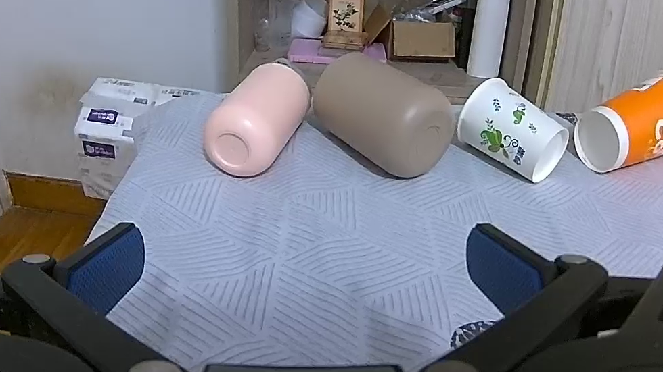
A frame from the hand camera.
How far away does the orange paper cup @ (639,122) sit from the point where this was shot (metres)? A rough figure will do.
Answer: About 0.38 m
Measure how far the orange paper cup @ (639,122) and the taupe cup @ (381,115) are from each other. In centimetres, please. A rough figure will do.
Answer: About 25 cm
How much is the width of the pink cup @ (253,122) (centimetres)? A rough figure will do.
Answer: About 6 cm
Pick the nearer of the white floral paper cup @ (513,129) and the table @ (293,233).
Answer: The table
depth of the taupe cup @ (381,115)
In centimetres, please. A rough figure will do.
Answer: About 38 cm
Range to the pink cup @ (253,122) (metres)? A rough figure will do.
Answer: About 0.36 m
